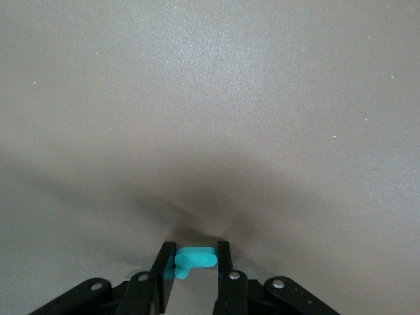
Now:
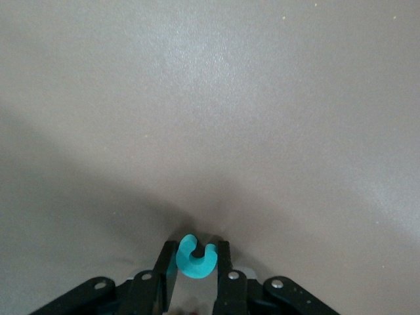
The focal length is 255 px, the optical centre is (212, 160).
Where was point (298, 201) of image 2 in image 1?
[355, 303]
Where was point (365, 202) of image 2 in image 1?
out of view
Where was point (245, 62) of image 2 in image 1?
[298, 183]
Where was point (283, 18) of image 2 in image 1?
[334, 136]
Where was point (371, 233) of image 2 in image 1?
out of view
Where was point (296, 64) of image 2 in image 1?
[348, 179]
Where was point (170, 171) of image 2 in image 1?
hidden
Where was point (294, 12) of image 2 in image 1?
[344, 130]
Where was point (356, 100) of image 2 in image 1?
[411, 206]
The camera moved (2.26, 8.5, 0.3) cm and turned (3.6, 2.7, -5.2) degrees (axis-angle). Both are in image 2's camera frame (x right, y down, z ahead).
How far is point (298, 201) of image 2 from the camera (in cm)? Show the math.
In image 1: (355, 303)
Lens distortion: small
With the camera's turn undone = (355, 303) rotated by (-3.6, -2.7, 5.2) degrees = (331, 333)
Parallax in y = 333 - 201 = 132 px
Pixels from centre = 333 - 160 = 173 px
Depth = (focal length · move down - pixels from centre · move ahead) / parallax = (255 · 8.5 - 173 · 0.3) / 132 = (2167.5 - 51.9) / 132 = 2115.6 / 132 = 16.0 cm
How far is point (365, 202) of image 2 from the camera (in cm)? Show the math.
In image 1: out of view, so can't triangulate
Depth ≈ 15.9 cm
